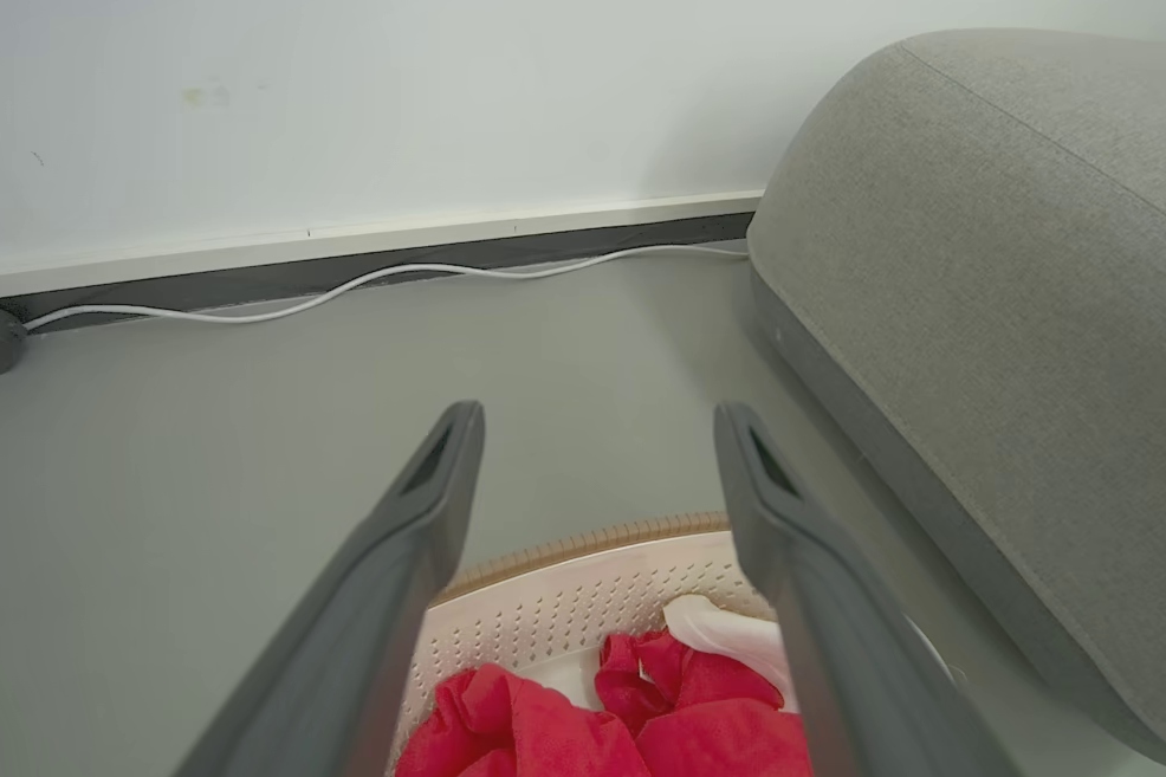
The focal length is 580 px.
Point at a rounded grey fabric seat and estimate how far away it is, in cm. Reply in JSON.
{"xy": [1064, 336], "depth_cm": 34.5}
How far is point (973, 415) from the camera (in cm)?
40.1
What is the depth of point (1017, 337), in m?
0.37
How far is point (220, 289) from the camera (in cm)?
53.4
